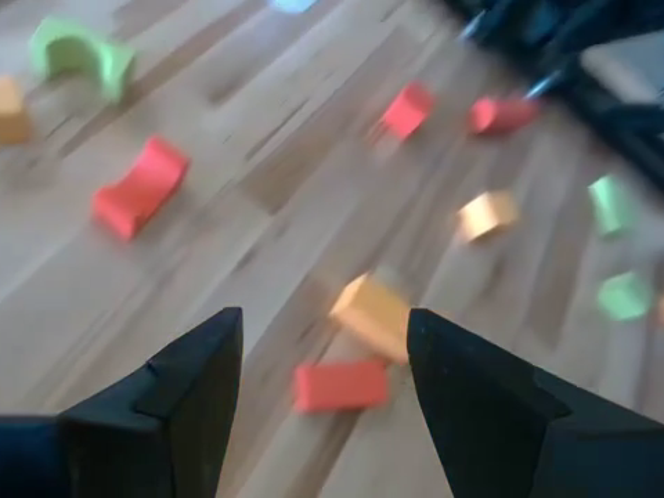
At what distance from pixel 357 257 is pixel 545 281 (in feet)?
0.65

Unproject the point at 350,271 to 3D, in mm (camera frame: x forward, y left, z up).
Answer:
(348, -13, -18)

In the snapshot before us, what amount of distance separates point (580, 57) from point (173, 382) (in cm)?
62.9

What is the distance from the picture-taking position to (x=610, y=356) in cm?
43.5

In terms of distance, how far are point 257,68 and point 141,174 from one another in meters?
0.16

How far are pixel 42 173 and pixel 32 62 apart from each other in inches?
3.52

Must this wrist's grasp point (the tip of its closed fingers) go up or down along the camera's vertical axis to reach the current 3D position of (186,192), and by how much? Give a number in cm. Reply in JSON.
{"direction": "up", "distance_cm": 6.0}

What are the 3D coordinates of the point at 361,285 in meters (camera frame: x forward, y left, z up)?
(0.316, -0.020, -0.026)

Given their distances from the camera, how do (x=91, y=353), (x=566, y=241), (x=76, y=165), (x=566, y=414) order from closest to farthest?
(x=566, y=414)
(x=91, y=353)
(x=76, y=165)
(x=566, y=241)

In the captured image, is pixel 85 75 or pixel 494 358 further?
pixel 85 75

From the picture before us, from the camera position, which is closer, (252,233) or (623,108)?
(252,233)

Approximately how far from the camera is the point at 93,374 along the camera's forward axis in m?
0.25

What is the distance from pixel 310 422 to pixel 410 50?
1.264ft

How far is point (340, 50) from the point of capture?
1.430ft

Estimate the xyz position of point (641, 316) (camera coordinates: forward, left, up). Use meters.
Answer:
(0.475, -0.309, -0.068)

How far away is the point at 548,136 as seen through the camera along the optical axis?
52.6cm

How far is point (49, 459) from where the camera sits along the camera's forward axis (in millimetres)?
33

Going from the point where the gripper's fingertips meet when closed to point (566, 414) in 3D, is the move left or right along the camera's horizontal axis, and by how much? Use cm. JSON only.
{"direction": "right", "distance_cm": 3.2}

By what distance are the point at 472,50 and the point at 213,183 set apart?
36.6 centimetres

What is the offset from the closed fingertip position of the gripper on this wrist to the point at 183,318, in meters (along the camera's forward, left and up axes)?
(0.170, 0.096, -0.025)

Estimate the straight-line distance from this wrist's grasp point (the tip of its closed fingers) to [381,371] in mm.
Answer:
214

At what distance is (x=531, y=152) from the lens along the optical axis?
502 mm

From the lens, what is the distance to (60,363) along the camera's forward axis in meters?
0.24

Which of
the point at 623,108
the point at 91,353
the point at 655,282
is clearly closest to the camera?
the point at 91,353

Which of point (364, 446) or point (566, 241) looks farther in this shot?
point (566, 241)

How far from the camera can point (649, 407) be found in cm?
43.1

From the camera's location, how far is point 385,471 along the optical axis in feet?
0.99
